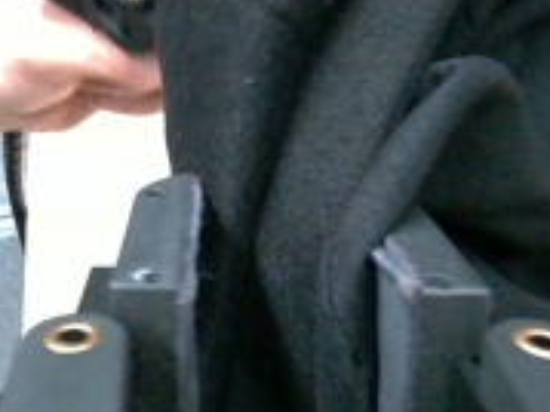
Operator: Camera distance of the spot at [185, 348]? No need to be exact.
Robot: 8 centimeters
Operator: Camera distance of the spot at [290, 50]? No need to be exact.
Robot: 9 centimeters
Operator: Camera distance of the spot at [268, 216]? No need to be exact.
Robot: 10 centimeters
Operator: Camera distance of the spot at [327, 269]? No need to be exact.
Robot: 9 centimeters
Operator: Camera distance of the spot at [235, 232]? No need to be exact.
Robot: 10 centimeters
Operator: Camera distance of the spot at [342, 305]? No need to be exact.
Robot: 9 centimeters
